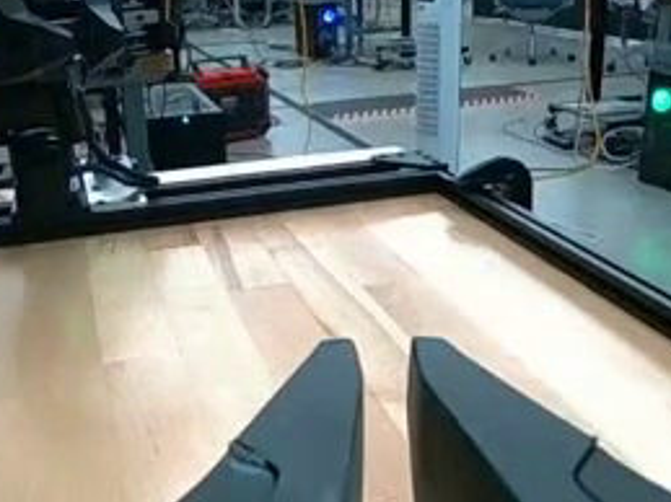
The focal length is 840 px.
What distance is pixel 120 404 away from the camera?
433 mm

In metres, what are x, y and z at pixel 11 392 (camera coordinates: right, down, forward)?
(-0.175, 0.076, 0.444)

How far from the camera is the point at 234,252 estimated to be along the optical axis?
632mm

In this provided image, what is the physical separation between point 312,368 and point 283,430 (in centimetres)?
1.9

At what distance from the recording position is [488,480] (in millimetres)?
73

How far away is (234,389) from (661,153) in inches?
110.39

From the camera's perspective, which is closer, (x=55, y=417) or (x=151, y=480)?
(x=151, y=480)

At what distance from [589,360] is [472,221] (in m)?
0.23

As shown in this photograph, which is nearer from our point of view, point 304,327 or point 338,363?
point 338,363

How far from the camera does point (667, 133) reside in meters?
2.93

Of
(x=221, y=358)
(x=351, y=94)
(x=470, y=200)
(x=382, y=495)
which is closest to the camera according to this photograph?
(x=382, y=495)

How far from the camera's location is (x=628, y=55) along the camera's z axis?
3650 mm

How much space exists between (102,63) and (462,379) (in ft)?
1.69

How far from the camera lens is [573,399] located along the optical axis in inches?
17.18

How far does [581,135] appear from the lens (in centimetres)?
335.2

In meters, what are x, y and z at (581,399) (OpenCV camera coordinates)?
(0.125, 0.076, 0.436)

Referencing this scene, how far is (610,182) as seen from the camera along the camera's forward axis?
3.03 m

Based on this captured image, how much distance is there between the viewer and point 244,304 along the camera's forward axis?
54.3 centimetres

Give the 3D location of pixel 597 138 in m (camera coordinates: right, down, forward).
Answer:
(0.983, -0.426, 3.224)

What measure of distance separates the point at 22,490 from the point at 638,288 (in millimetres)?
383

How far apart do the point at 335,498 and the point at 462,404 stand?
0.077 feet

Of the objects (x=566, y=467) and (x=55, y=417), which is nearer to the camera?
(x=566, y=467)

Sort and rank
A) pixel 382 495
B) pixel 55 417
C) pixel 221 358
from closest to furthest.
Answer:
pixel 382 495
pixel 55 417
pixel 221 358
